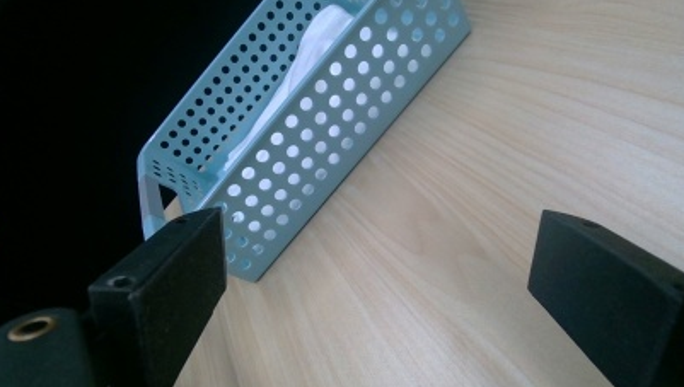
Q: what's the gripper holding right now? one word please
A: nothing
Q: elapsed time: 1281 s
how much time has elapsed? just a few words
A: 1281 seconds
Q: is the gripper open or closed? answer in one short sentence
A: the gripper is open.
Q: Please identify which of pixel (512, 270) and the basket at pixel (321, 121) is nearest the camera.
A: Pixel (512, 270).
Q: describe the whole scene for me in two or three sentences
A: a light blue plastic basket with round holes sits on a pale wood-grain surface, with something white inside it. the area to the left is very dark, and black gripper parts show at the lower edges of the view.
